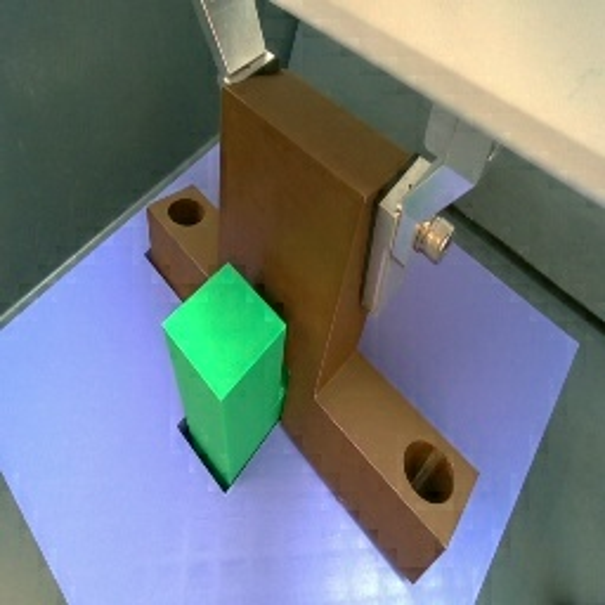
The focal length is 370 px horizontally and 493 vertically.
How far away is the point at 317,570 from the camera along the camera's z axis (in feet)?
0.492

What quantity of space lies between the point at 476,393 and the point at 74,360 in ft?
0.663

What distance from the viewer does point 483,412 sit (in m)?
0.180

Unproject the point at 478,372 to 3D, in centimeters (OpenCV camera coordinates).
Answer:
(9.4, 2.7, 18.9)

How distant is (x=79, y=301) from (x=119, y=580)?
109mm

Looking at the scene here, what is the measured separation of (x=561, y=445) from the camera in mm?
230

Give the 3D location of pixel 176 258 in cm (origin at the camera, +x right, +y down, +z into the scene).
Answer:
(-6.2, -1.7, 19.2)

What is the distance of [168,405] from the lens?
17.7 centimetres

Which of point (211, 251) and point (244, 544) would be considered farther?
point (211, 251)

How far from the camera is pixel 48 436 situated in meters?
0.168

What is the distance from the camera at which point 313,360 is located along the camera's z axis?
140 mm

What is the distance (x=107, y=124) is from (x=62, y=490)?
195 mm

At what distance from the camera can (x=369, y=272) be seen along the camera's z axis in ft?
0.408

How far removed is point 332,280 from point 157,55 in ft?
0.780

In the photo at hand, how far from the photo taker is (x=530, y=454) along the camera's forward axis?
172mm

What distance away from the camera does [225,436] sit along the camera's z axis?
5.10 inches

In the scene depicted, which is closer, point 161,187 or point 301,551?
point 301,551

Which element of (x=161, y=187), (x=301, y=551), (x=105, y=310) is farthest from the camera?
(x=161, y=187)

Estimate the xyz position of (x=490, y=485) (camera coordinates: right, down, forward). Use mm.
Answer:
(88, 62, 165)

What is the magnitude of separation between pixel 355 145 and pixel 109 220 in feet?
0.789

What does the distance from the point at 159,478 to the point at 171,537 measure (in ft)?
0.065

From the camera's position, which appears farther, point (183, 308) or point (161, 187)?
point (161, 187)

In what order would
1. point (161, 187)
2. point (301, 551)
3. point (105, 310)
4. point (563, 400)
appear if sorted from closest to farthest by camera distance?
point (301, 551)
point (105, 310)
point (563, 400)
point (161, 187)
